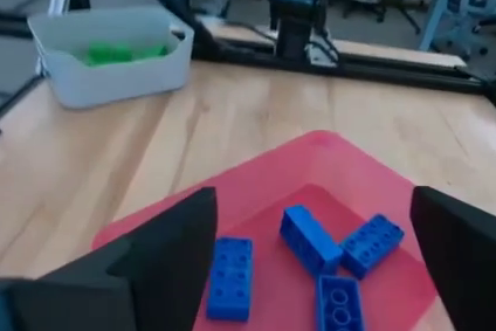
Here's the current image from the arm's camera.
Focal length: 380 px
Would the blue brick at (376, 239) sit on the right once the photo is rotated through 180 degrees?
no
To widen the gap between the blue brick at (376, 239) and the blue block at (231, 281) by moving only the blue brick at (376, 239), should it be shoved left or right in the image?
right
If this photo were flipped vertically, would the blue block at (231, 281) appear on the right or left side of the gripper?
left
